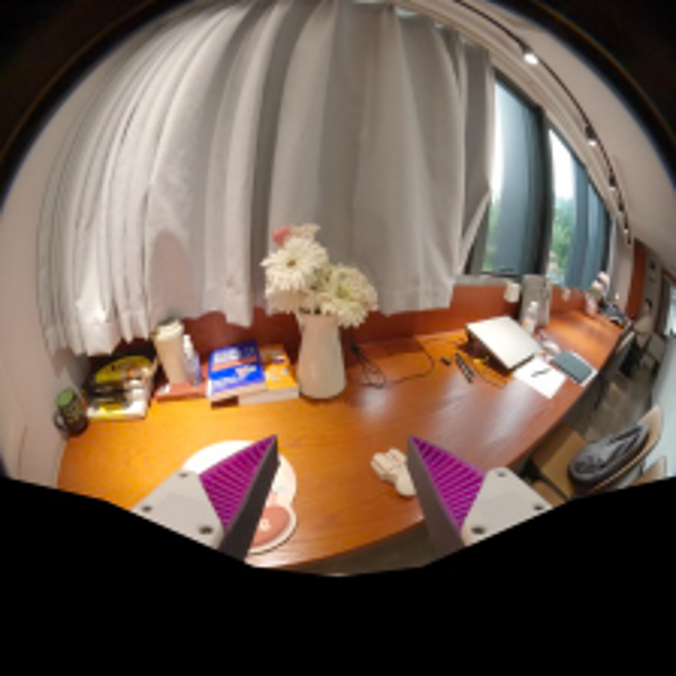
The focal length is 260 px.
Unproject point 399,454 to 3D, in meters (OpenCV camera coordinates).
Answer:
(0.114, 0.218, 0.451)

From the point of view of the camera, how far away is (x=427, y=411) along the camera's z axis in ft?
1.98

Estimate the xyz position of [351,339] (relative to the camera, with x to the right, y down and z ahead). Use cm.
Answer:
(4.3, 0.7, 87.2)

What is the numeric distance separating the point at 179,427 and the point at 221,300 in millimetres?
341

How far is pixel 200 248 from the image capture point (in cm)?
57.0

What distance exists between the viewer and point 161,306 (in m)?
0.51

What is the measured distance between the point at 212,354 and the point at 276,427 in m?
0.31

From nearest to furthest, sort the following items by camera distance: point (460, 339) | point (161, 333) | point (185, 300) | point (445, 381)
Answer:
1. point (161, 333)
2. point (185, 300)
3. point (445, 381)
4. point (460, 339)

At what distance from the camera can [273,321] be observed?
29.76 inches

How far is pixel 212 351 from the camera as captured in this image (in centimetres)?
71.7

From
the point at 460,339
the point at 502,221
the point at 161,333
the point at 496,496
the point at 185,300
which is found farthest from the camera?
the point at 502,221

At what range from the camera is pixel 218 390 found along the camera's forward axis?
55.6 cm

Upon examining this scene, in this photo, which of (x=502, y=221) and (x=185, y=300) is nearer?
(x=185, y=300)

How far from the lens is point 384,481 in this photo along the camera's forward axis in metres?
0.42

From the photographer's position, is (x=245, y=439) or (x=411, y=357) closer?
(x=245, y=439)

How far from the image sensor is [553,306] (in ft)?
4.52

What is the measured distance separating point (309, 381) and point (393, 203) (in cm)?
48.7

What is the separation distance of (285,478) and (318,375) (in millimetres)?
260

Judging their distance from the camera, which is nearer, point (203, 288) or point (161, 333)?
point (161, 333)

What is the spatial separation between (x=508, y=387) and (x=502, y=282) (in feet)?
2.00

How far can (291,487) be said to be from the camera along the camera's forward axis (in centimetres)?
40.1

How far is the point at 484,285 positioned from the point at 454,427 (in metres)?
0.73

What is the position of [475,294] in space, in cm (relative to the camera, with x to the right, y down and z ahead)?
(58.4, -18.4, 101.3)
